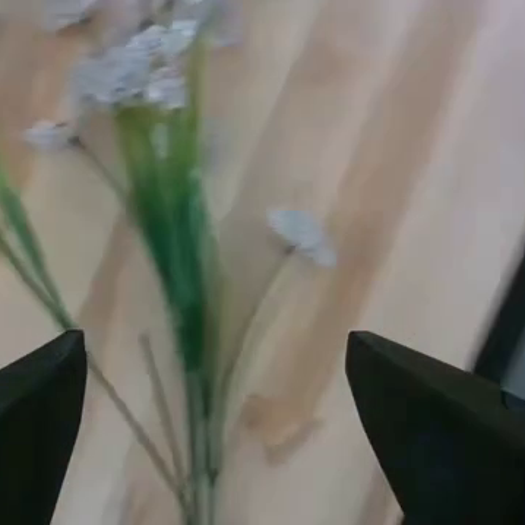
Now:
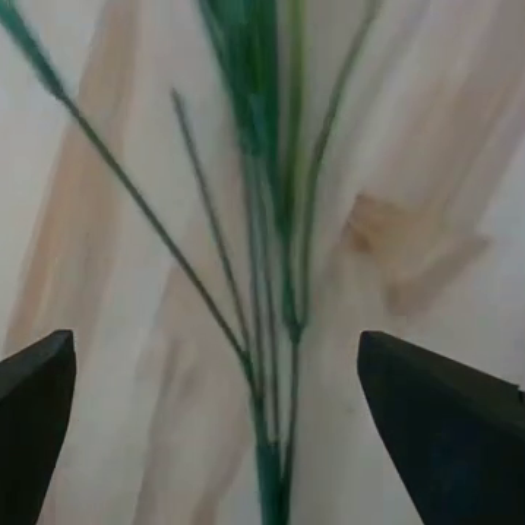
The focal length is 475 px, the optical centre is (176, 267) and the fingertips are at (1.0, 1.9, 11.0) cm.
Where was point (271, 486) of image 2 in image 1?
out of view
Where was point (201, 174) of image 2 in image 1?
[156, 376]
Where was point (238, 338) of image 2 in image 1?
[174, 480]
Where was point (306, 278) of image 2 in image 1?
[219, 443]
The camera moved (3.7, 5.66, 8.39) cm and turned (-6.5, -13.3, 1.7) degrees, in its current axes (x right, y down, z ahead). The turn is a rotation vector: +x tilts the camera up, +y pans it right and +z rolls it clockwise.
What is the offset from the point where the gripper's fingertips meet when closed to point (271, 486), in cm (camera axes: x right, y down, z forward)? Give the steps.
Match in image 1: out of view, so can't triangulate
Estimated depth ≈ 16.7 cm
Right of the camera = (x − centre x) × depth / focal length = (271 − 176) × 16.7 / 475 = 3.3 cm
Down from the camera = (y − centre y) × depth / focal length = (486 − 267) × 16.7 / 475 = 7.7 cm
From the fingertips = (right, down, depth) − fingertips = (3.3, 7.7, 16.7) − (1.0, 1.9, 11.0) = (2.3, 5.8, 5.7) cm
Between the fingers? no
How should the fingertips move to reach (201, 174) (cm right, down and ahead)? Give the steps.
Match in image 1: (156, 376)
Lens distortion: small
With the camera's turn undone = (156, 376) rotated by (6.5, 13.3, -1.7) degrees = (269, 321)
Disparity in y = 321 − 174 = 147 px
Pixels from centre = 321 − 267 = 54 px
Depth = (focal length × move down − pixels from centre × move ahead) / disparity = (475 × 5.66 − 54 × 8.39) / 147 = (2688.5 − 453.06) / 147 = 2235.44 / 147 = 15.2 cm
Right of the camera = (x − centre x) × depth / focal length = (201 − 176) × 15.2 / 475 = 0.8 cm
Down from the camera = (y − centre y) × depth / focal length = (174 − 267) × 15.2 / 475 = -3.0 cm
From the fingertips = (right, down, depth) − fingertips = (0.8, -3.0, 15.2) − (1.0, 1.9, 11.0) = (-0.2, -4.9, 4.2) cm
Between the fingers? no
